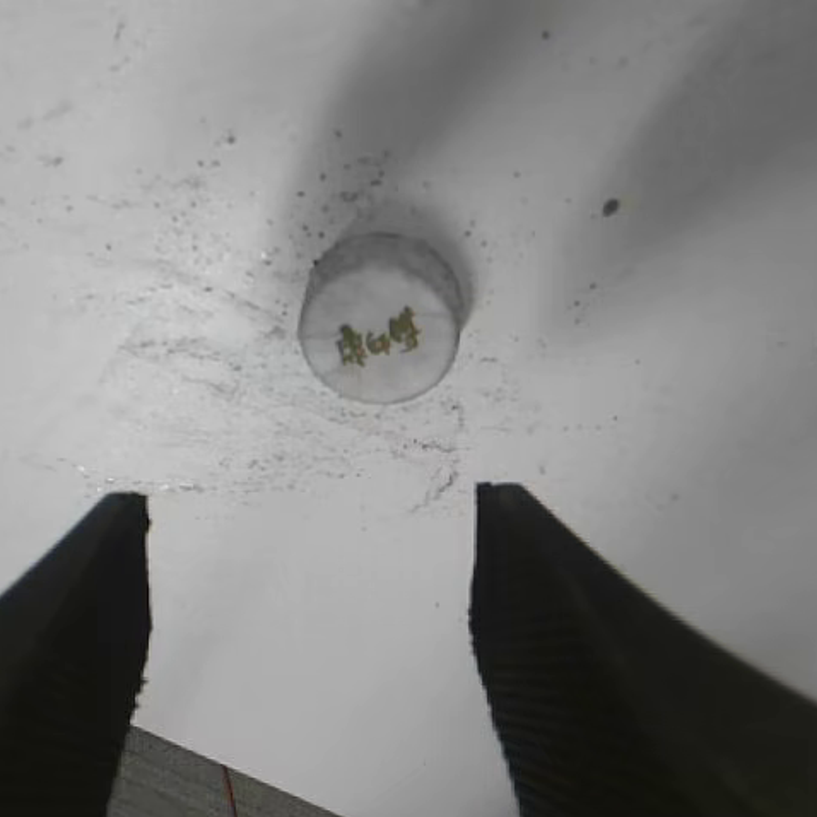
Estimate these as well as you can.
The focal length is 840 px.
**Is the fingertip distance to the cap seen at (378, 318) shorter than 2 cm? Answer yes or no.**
No

